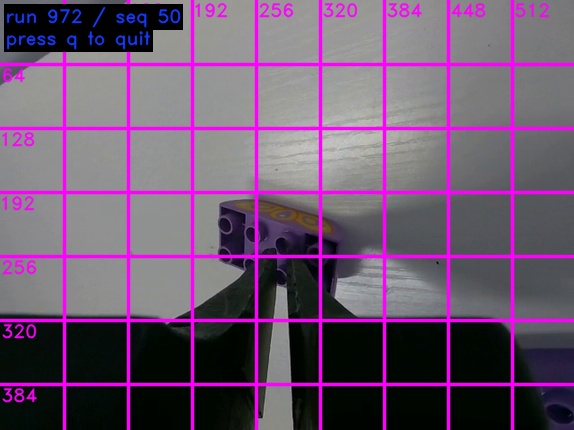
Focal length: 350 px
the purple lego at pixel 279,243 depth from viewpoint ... 0.154m
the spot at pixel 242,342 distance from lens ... 0.087m
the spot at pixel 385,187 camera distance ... 0.140m
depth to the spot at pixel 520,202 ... 0.117m
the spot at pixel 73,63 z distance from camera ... 0.219m
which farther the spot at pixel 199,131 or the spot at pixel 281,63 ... the spot at pixel 199,131
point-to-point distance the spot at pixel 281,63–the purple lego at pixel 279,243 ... 0.076m
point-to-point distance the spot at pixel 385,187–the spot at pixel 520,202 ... 0.046m
